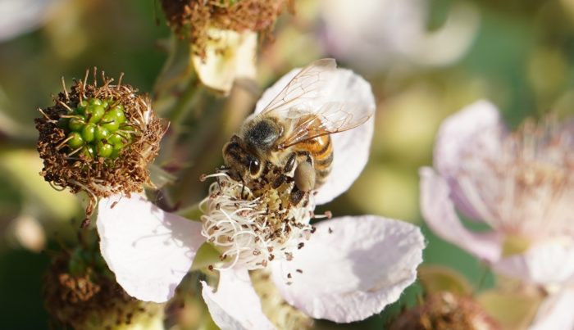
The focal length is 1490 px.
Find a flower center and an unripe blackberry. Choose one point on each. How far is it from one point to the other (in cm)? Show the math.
Flower center: pixel (254, 221), depth: about 15.0 cm
Unripe blackberry: pixel (99, 139), depth: about 13.4 cm
Gap across the image: about 1.6 cm
Depth gap = 15.0 - 13.4 = 1.6 cm
Total distance = sqrt(gap across the image^2 + depth gap^2) = sqrt(1.6^2 + 1.6^2) = 2.3 cm
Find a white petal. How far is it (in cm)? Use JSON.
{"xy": [352, 268], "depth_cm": 15.3}
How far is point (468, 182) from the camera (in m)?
0.179
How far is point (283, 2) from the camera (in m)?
0.155
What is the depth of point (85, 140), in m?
0.134
